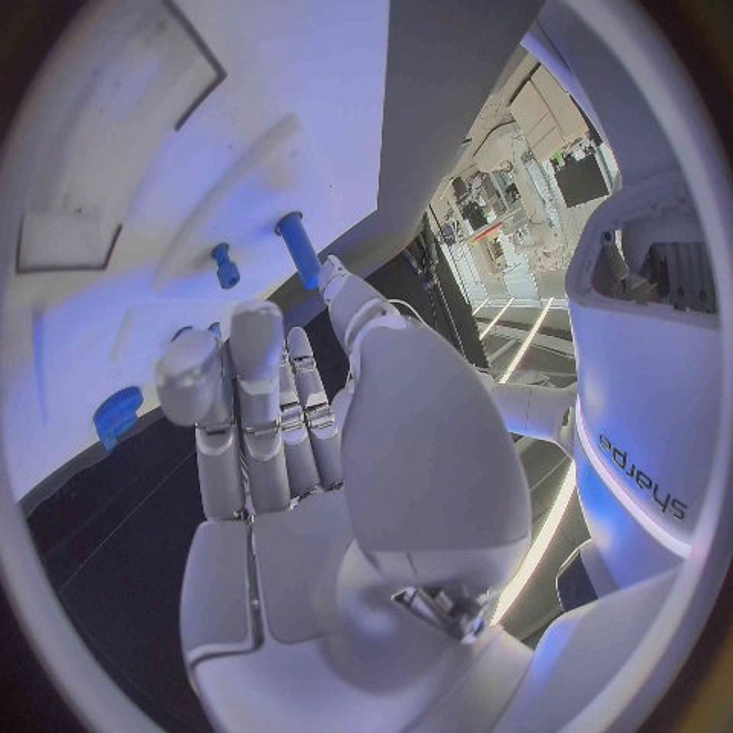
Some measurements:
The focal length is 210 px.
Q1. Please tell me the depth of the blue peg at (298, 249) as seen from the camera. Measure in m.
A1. 0.122m

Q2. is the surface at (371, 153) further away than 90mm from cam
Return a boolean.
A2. True

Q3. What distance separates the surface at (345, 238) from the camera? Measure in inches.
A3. 9.5in

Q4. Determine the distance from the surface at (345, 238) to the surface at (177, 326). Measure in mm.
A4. 201mm

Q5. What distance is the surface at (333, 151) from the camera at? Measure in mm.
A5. 99mm

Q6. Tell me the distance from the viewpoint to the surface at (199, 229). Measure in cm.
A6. 7.8cm

